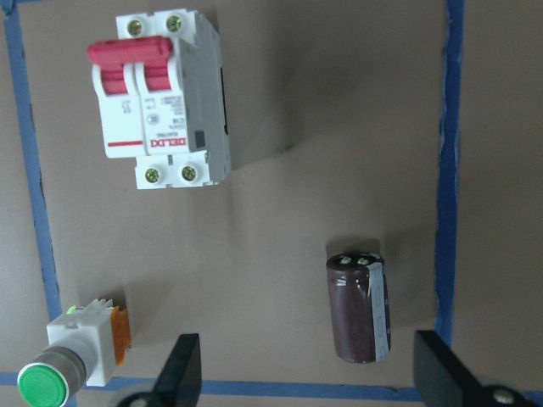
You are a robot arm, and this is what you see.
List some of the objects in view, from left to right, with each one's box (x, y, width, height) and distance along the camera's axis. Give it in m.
1. green push button switch: [18, 365, 49, 42]; 0.191 m
2. white circuit breaker: [87, 9, 144, 180]; 0.147 m
3. brown cylindrical capacitor: [327, 252, 64, 111]; 0.195 m

